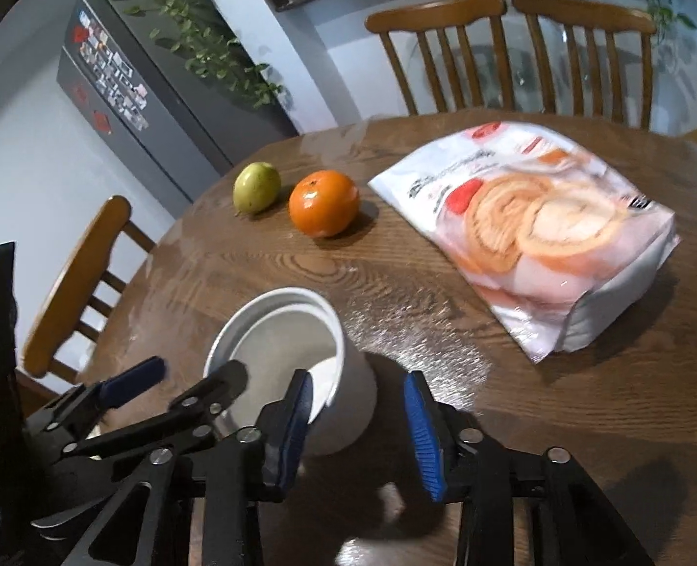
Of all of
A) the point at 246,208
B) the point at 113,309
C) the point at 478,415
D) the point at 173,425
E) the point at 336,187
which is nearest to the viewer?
the point at 173,425

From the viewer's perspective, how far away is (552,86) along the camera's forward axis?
1.908 ft

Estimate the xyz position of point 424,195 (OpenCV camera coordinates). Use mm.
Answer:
(55, -65, 212)

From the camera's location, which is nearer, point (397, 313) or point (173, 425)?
point (173, 425)

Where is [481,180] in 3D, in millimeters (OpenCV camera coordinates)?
(83, -66, 171)

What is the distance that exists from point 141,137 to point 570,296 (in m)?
1.560

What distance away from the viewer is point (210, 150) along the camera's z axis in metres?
1.028

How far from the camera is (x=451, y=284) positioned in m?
0.190

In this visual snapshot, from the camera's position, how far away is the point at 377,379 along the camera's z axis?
17.4 centimetres

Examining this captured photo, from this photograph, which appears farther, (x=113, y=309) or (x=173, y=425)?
(x=113, y=309)

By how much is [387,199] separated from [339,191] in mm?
40

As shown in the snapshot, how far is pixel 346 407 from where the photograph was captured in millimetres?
124

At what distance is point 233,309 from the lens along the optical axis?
27.2 centimetres

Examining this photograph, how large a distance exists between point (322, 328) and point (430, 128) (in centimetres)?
28.6

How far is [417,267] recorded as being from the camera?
0.688ft

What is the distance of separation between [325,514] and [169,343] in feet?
0.830

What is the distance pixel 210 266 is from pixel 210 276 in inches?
0.84

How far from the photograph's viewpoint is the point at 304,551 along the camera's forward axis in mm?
123

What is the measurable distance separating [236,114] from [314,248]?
44.94 inches

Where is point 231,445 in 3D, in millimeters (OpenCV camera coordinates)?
(-32, 44, 70)

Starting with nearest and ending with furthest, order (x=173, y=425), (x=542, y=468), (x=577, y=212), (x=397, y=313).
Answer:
(x=542, y=468) → (x=173, y=425) → (x=577, y=212) → (x=397, y=313)

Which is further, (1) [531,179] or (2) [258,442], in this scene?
(1) [531,179]

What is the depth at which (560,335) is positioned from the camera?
0.354 feet
